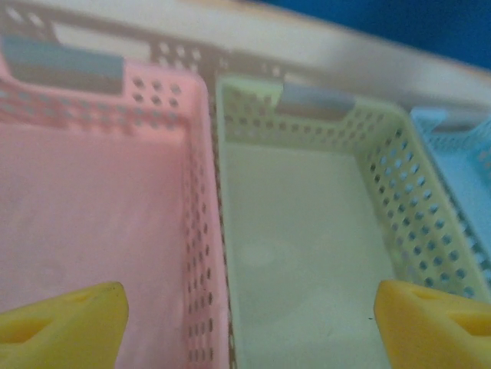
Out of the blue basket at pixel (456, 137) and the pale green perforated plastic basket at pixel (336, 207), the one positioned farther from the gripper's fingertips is the blue basket.
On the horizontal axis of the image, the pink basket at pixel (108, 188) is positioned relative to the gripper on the left.
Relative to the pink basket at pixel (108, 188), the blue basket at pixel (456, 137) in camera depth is farther.
